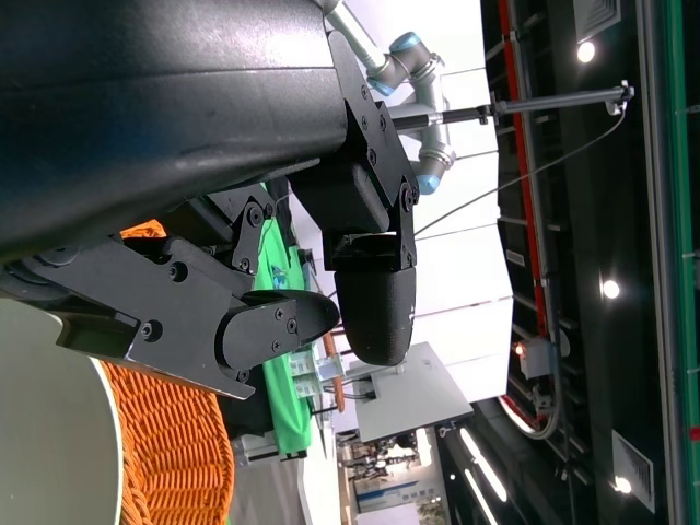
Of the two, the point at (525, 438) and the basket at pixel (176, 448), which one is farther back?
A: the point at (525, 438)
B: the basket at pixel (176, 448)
A: the point at (525, 438)
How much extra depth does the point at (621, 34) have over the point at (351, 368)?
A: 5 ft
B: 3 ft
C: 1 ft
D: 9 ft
B: 3 ft
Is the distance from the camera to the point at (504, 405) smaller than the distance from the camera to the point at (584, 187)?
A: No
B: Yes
A: No
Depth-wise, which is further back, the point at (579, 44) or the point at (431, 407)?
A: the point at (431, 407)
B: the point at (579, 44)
B: the point at (579, 44)
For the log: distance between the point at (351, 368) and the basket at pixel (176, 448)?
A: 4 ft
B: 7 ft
A: 4 ft
